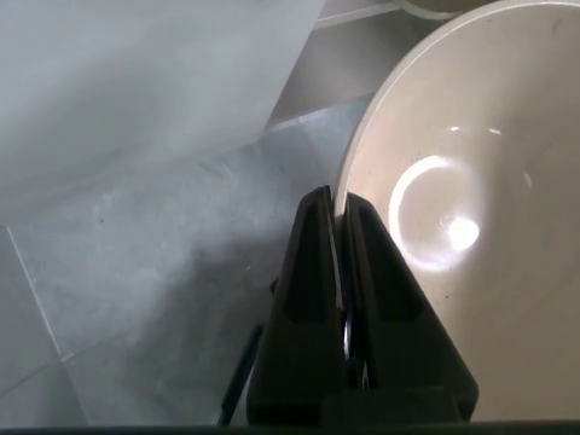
<question>Find the depth of the spot at pixel x=16, y=213.
(a) 205 centimeters (b) 104 centimeters (c) 404 centimeters (d) 53 centimeters</question>
<answer>(d)</answer>
<question>Find the depth of the spot at pixel x=158, y=169.
(a) 30 centimeters (b) 127 centimeters (c) 61 centimeters (d) 14 centimeters</question>
<answer>(c)</answer>
<question>Find the depth of the spot at pixel x=460, y=42.
(a) 12 centimeters (b) 26 centimeters</question>
<answer>(a)</answer>
<question>Find the depth of the spot at pixel x=280, y=167.
(a) 81 centimeters (b) 141 centimeters</question>
<answer>(a)</answer>
<question>Find the depth of the spot at pixel x=543, y=383.
(a) 5 centimeters (b) 15 centimeters (c) 9 centimeters</question>
<answer>(b)</answer>
<question>Find the depth of the spot at pixel x=51, y=135.
(a) 35 centimeters (b) 164 centimeters (c) 76 centimeters (d) 16 centimeters</question>
<answer>(a)</answer>
<question>What's the z-distance of the spot at pixel x=143, y=370 from the camera?
(a) 15 centimeters (b) 71 centimeters (c) 32 centimeters (d) 7 centimeters</question>
<answer>(b)</answer>
<question>Can you measure the spot at pixel x=280, y=167 to the spot at pixel x=16, y=213?
(a) 45 centimeters (b) 13 centimeters (c) 85 centimeters (d) 24 centimeters</question>
<answer>(a)</answer>
